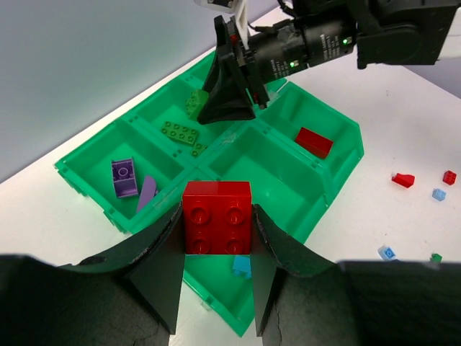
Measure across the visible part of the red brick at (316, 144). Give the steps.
Physical span ≈ 6.2 cm
Edge pixels: (298, 135), (329, 151)
Span in the image = √((329 − 298)² + (151 − 135)²) = 35 px
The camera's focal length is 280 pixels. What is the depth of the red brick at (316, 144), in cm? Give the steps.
Depth = focal length × physical span / span in the image = 280 × 6.2 / 35 = 49.6 cm
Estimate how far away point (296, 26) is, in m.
0.296
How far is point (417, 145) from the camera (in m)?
0.563
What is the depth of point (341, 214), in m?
0.468
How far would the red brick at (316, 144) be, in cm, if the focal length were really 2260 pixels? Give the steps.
Depth = focal length × physical span / span in the image = 2260 × 6.2 / 35 = 400.3 cm
